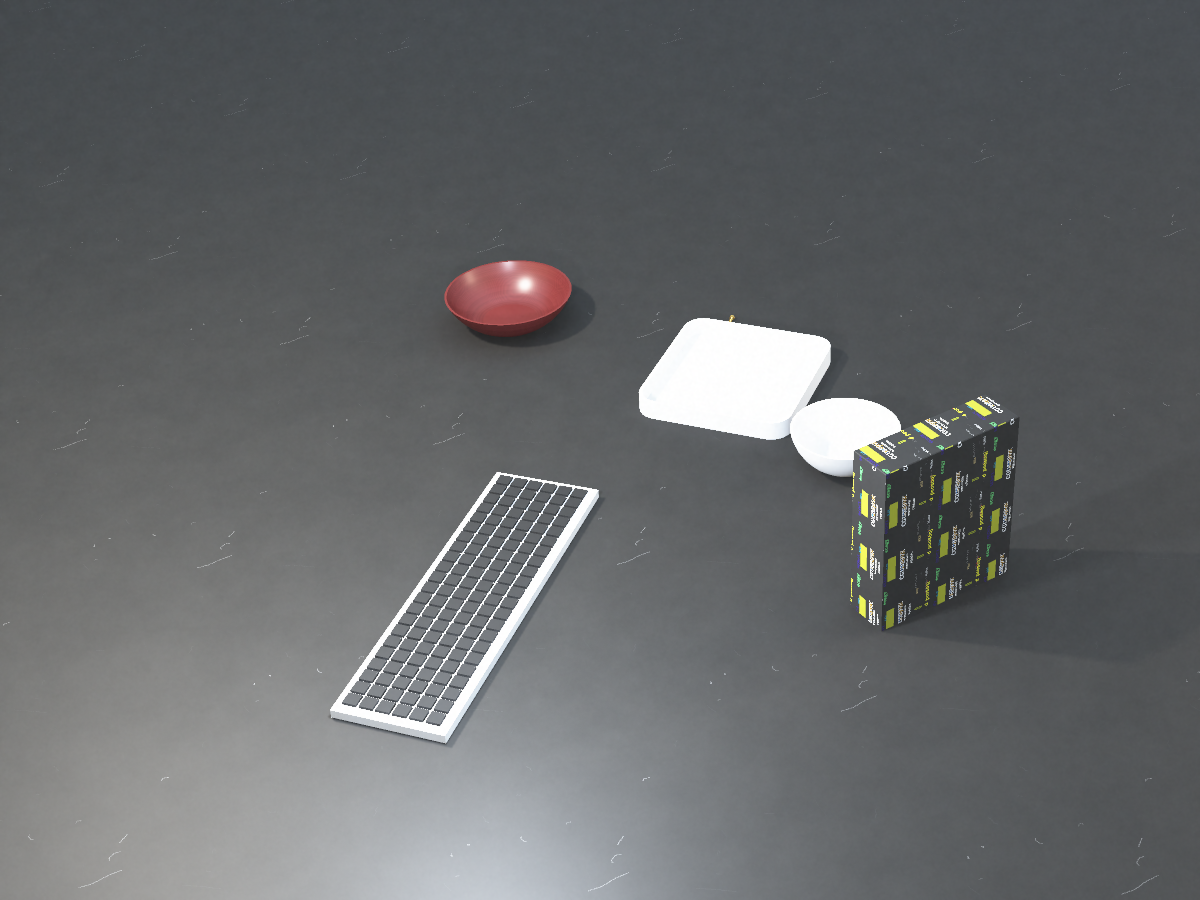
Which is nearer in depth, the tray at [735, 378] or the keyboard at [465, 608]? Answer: the keyboard
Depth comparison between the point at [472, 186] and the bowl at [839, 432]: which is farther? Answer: the point at [472, 186]
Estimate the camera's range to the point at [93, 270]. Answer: 9.2 feet
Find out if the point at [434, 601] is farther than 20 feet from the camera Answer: no
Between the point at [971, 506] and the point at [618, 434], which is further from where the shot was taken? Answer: the point at [618, 434]
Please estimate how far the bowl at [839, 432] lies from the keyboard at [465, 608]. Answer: 1.7 feet
